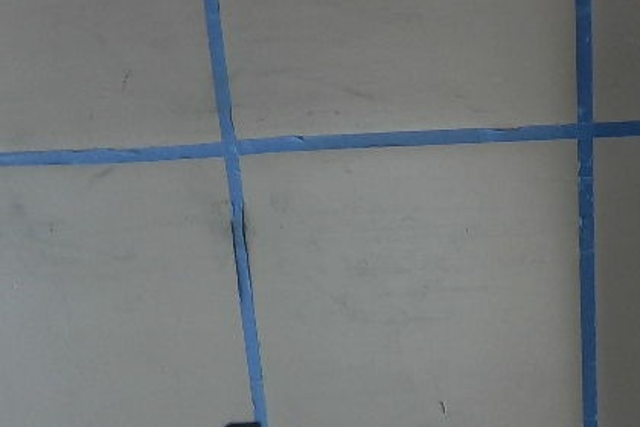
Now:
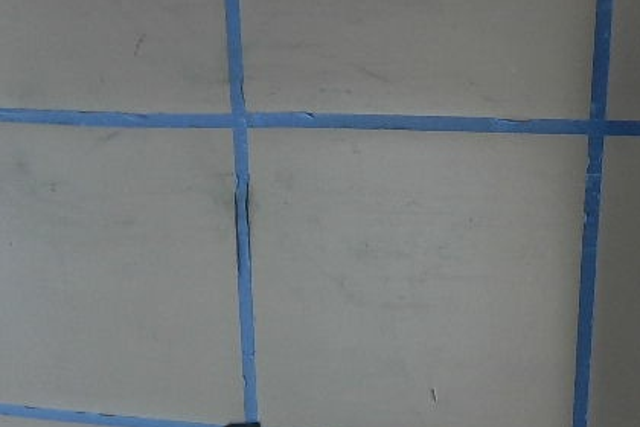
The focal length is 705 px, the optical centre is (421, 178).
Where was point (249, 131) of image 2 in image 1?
[240, 159]
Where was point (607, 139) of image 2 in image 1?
[596, 141]
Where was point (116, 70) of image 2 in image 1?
[105, 108]
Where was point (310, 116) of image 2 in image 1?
[300, 139]
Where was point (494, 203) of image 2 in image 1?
[489, 213]
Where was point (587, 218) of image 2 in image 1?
[582, 221]
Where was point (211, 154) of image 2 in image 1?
[204, 184]
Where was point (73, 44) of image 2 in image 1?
[61, 85]
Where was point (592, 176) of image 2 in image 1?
[583, 179]
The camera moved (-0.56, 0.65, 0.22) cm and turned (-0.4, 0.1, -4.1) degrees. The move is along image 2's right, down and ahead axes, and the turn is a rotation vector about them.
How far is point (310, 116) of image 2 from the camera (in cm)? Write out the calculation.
Match in image 1: (300, 139)
Lens distortion: small
Without the rotation = (300, 139) rotated by (0.4, -0.1, 4.1) degrees = (302, 125)
Shift in y = 125 − 116 = 9 px, too small to triangulate
Depth by eye ≈ 47.5 cm
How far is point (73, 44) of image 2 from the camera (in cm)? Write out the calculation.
Match in image 1: (61, 85)
Lens distortion: small
Without the rotation = (61, 85) rotated by (0.4, -0.1, 4.1) degrees = (67, 54)
Shift in y = 54 − 44 = 10 px
Pixels from centre = 54 − 178 = -124 px
Depth = (focal length × move down − pixels from centre × move ahead) / shift = (705 × 0.65 − (-124) × 0.22) / 10 = (458.25 − (-27.28)) / 10 = 485.53 / 10 = 48.6 cm
